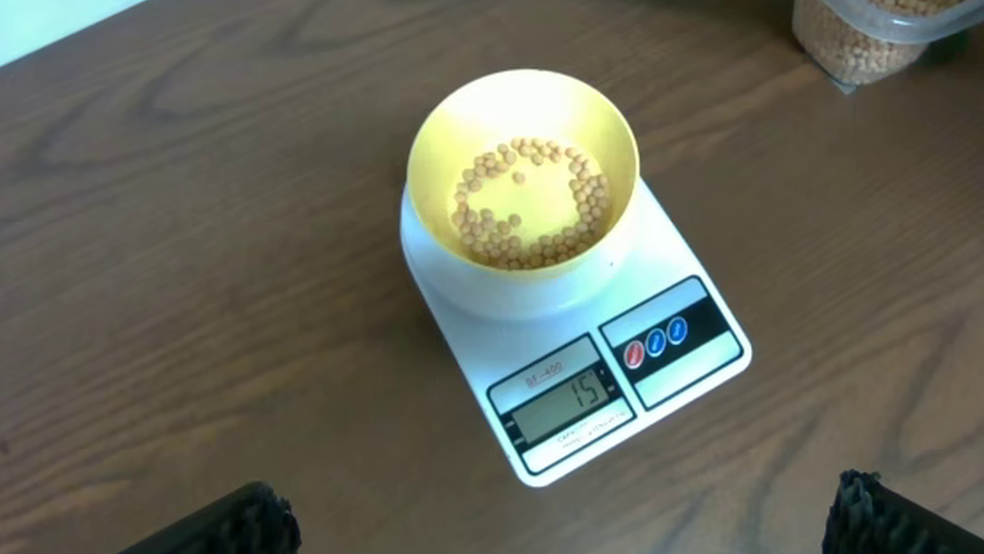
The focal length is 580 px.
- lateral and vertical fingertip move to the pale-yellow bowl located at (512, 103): left by 0.029 meters, up by 0.036 meters
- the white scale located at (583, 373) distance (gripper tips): 0.232 meters
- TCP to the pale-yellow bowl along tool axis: 0.277 meters
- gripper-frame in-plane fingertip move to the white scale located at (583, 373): right by 0.012 meters, down by 0.102 meters
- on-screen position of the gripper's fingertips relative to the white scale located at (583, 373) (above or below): below
